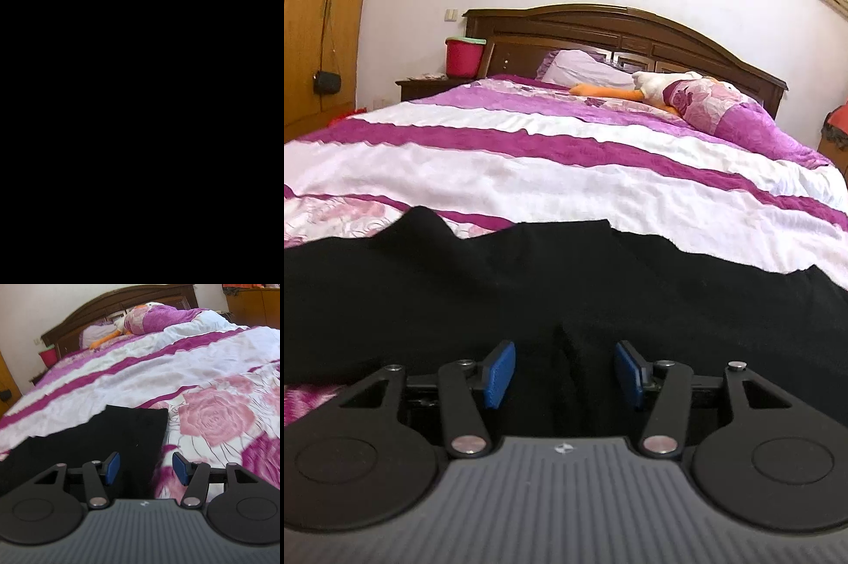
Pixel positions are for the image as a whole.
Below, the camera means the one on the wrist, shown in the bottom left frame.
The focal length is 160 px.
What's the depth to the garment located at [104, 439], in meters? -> Close to 0.243 m.
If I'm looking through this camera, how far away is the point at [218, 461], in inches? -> Around 6.0 in.
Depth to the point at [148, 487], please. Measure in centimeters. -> About 15.8 cm from the camera.
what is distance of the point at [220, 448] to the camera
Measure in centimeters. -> It's about 16.5 cm away.
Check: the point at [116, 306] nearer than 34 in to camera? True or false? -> False.
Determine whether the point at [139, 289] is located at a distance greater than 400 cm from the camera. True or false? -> False.
